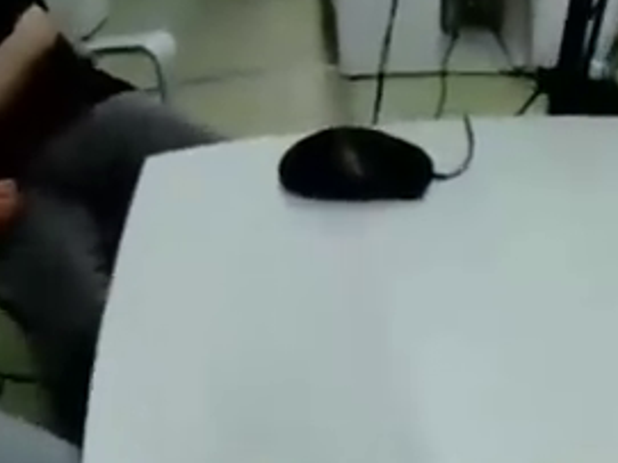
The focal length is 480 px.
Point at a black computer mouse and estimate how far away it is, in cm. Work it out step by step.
Location: (359, 160)
Endpoints: (281, 164), (432, 164)
Size in the image = 432 - 281 = 151 px
Real size ≈ 11.3 cm
Depth = focal length · real size / size in the image = 480 · 11.3 / 151 = 35.9 cm
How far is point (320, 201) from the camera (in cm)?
35.2
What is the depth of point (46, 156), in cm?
67.9
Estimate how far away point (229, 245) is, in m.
0.326
